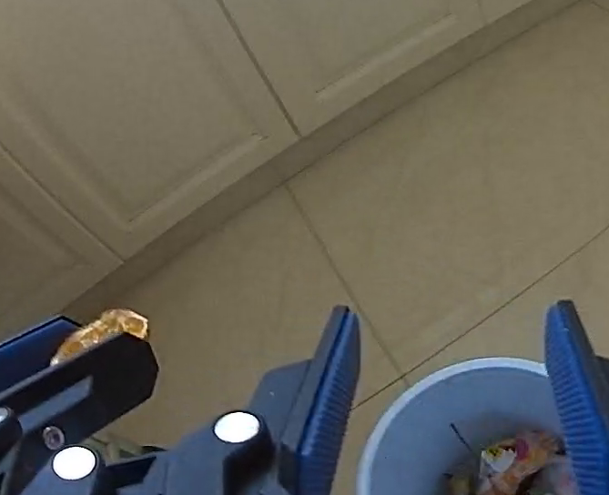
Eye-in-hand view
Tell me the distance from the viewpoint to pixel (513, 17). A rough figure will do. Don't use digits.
one hundred one centimetres
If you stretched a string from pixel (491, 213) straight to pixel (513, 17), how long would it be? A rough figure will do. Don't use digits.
forty-five centimetres
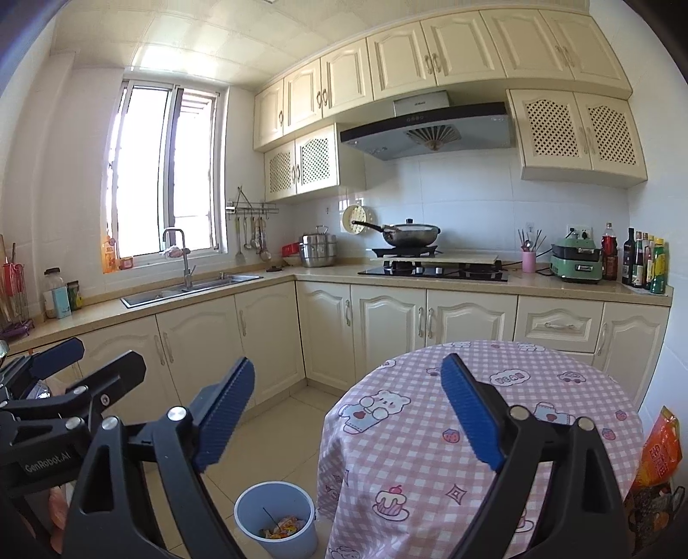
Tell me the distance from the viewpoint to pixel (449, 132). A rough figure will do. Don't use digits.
one hundred sixteen centimetres
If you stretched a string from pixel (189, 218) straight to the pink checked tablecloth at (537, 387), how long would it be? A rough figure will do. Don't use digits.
two hundred ten centimetres
